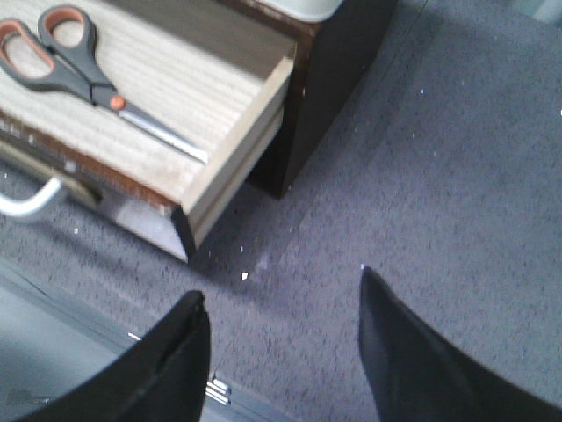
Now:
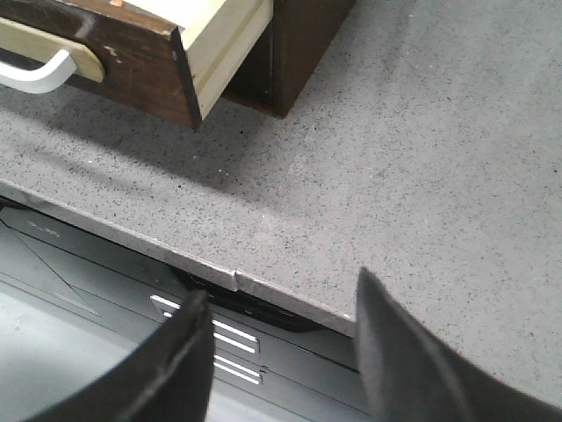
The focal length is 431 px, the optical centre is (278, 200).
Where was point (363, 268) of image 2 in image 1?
[341, 383]
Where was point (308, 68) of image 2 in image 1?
[311, 147]
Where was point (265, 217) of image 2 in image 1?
[250, 313]
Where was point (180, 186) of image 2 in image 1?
[166, 268]
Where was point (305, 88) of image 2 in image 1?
[305, 165]
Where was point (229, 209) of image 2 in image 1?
[215, 300]
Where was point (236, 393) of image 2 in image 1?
hidden
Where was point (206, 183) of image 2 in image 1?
[194, 267]
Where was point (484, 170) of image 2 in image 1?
[472, 282]
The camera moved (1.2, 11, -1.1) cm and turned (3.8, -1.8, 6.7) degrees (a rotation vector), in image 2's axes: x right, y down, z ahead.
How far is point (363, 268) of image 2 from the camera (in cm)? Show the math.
In image 1: (341, 383)
Lens distortion: small
Corrected for the turn = (341, 383) rotated by (-3.8, 1.8, -6.7) degrees = (380, 409)
Parallax in y = 409 - 268 = 141 px
Pixels from centre = 409 - 200 = 209 px
Depth = (focal length · move down - pixels from centre · move ahead) / parallax = (431 · 11 - 209 · (-1.1)) / 141 = (4741 - (-229.9)) / 141 = 4970.9 / 141 = 35.3 cm
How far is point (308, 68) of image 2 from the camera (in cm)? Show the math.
In image 1: (311, 147)
Lens distortion: small
Corrected for the turn = (311, 147) rotated by (-3.8, 1.8, -6.7) degrees = (320, 171)
Parallax in y = 171 - 68 = 103 px
Pixels from centre = 171 - 200 = -29 px
Depth = (focal length · move down - pixels from centre · move ahead) / parallax = (431 · 11 - (-29) · (-1.1)) / 103 = (4741 - 31.9) / 103 = 4709.1 / 103 = 45.7 cm
